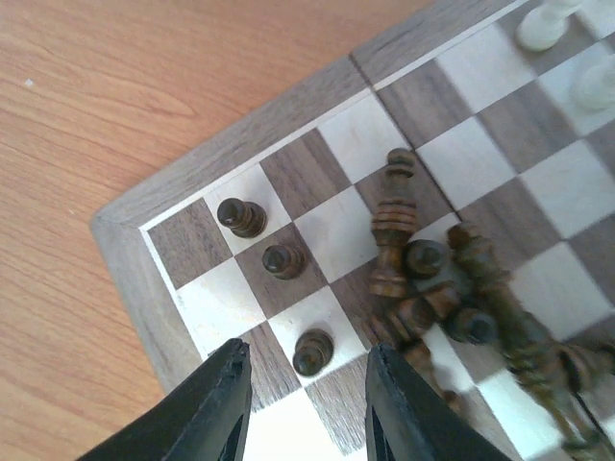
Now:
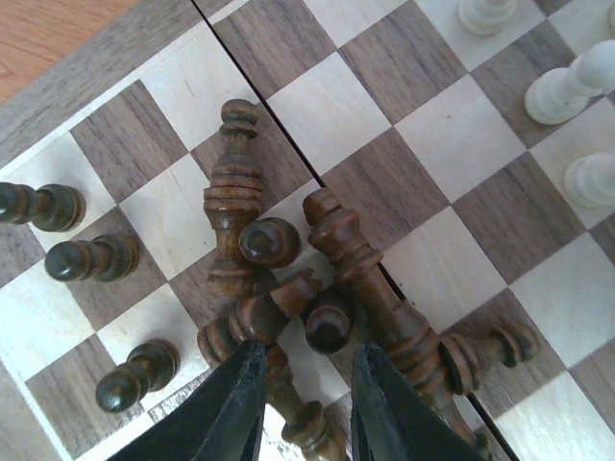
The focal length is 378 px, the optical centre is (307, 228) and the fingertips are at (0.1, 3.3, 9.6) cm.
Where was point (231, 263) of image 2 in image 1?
[392, 272]
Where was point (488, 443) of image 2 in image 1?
[602, 440]
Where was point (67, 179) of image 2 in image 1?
[255, 198]
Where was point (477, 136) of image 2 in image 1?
[588, 188]
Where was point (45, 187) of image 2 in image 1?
[247, 204]
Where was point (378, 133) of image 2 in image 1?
[505, 180]
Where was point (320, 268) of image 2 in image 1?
[459, 281]
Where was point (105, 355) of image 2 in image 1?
[273, 340]
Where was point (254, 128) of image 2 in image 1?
[412, 170]
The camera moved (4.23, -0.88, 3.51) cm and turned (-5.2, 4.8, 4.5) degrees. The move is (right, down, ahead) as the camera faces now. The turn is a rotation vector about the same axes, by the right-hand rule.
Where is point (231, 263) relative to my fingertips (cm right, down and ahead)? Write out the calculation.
Match in image 1: (392, 272)
Lens distortion: small
Without the rotation = (392, 272) rotated by (5.2, -4.8, -4.5) degrees = (361, 232)
Disparity in x = 361 - 231 = 130 px
Pixels from centre = 361 - 307 = 54 px
Depth = (focal length × move right - pixels from centre × move ahead) / disparity = (378 × 4.23 - 54 × 3.51) / 130 = (1598.94 - 189.54) / 130 = 1409.4 / 130 = 10.8 cm
Right of the camera = (x - centre x) × depth / focal length = (231 - 307) × 10.8 / 378 = -2.2 cm
Down from the camera = (y - centre y) × depth / focal length = (263 - 228) × 10.8 / 378 = 1.0 cm
From the fingertips = (right, down, depth) - fingertips = (-2.2, 1.0, 10.8) - (0.1, 3.3, 9.6) = (-2.3, -2.3, 1.2) cm
Between the fingers? no
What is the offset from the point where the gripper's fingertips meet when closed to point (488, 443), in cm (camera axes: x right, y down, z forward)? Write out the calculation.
Match in image 1: (602, 440)
Lens distortion: small
Without the rotation = (602, 440) rotated by (5.2, -4.8, -4.5) degrees = (556, 366)
Disparity in y = 366 - 443 = -77 px
Pixels from centre = 366 - 228 = 138 px
Depth = (focal length × move down - pixels from centre × move ahead) / disparity = (378 × (-0.88) - 138 × 3.51) / (-77) = (-332.64 - 484.38) / (-77) = -817.02 / (-77) = 10.6 cm
Right of the camera = (x - centre x) × depth / focal length = (488 - 307) × 10.6 / 378 = 5.1 cm
Down from the camera = (y - centre y) × depth / focal length = (443 - 228) × 10.6 / 378 = 6.0 cm
From the fingertips = (right, down, depth) - fingertips = (5.1, 6.0, 10.6) - (0.1, 3.3, 9.6) = (5.0, 2.7, 1.0) cm
Between the fingers? no
